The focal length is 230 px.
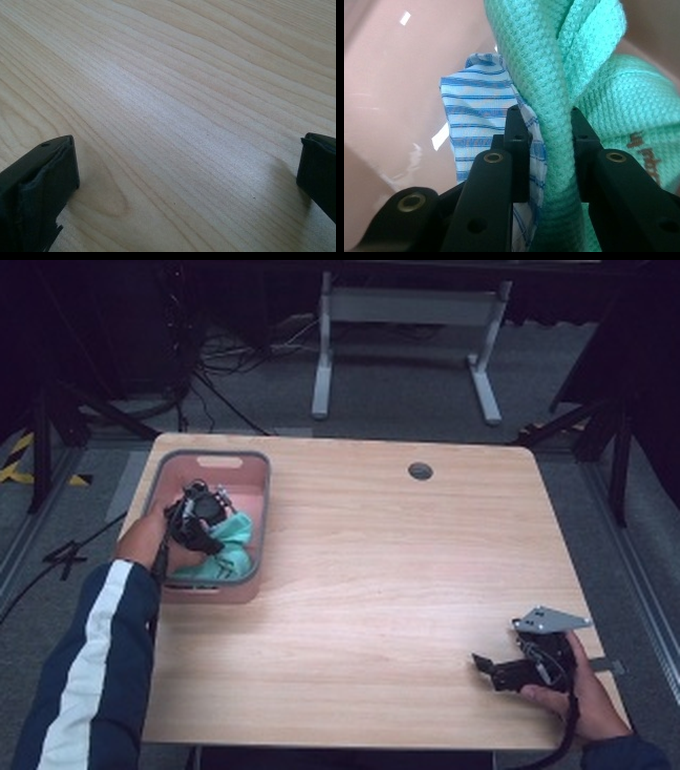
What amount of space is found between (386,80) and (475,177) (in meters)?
0.143

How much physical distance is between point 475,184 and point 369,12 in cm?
17.5

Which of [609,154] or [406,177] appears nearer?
[609,154]

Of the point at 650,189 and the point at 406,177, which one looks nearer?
the point at 650,189

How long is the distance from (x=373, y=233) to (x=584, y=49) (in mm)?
96

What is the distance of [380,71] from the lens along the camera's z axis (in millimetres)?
174

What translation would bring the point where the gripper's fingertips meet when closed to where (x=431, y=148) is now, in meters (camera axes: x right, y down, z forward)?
(-0.075, 0.014, 0.059)

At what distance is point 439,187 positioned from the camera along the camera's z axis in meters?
0.169

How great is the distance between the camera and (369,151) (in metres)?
0.180

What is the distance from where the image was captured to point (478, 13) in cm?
15.5

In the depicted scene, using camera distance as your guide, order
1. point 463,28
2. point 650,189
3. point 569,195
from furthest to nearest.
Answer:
point 463,28
point 569,195
point 650,189

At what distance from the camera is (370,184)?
171 mm

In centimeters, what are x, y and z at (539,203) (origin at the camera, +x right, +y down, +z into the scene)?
(1.0, 2.8, 8.1)

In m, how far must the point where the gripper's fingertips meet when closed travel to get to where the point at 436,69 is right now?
0.098

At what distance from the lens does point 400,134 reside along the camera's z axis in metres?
0.174

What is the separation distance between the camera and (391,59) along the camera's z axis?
6.75 inches

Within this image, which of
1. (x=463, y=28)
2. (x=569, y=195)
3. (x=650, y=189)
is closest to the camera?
(x=650, y=189)

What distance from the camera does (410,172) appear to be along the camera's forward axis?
0.174 meters

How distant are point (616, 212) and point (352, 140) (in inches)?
7.66

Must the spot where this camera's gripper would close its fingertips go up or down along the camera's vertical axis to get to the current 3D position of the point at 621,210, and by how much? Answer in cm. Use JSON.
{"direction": "down", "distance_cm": 2.0}

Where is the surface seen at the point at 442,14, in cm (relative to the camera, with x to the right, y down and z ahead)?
(-4.8, -7.8, 16.1)

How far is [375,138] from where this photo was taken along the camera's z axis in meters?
0.178

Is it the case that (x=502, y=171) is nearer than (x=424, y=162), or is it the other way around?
(x=502, y=171)

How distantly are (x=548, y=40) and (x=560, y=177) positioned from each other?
1.95 inches

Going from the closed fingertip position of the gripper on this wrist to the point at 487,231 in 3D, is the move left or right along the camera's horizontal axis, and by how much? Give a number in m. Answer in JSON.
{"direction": "left", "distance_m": 0.022}

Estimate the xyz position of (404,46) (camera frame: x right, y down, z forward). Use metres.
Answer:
(-0.077, -0.057, 0.169)

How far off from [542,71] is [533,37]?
0.49 inches
